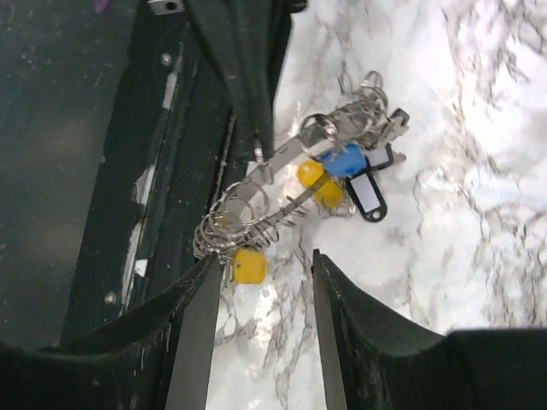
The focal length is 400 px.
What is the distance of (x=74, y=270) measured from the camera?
39.5 cm

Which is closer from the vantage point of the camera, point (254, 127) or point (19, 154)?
point (254, 127)

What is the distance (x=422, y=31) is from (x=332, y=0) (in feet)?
0.287

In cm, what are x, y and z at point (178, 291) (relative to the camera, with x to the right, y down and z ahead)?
(-2.6, 2.3, 10.8)

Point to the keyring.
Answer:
(277, 161)

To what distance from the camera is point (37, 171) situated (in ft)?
1.384

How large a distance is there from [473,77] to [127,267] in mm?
351

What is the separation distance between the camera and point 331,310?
4.01 inches

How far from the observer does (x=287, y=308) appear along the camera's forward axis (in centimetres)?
34.1

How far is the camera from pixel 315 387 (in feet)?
1.074

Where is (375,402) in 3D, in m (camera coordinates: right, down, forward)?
(0.015, 0.028, 0.056)

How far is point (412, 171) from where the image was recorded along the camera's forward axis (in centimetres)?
32.9

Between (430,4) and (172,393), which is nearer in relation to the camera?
(172,393)

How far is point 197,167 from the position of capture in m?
0.379

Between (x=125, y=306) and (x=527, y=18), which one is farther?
(x=125, y=306)

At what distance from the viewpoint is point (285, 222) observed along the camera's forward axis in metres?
0.351

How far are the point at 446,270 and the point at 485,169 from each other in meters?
0.087

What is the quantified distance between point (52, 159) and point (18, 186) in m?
0.049
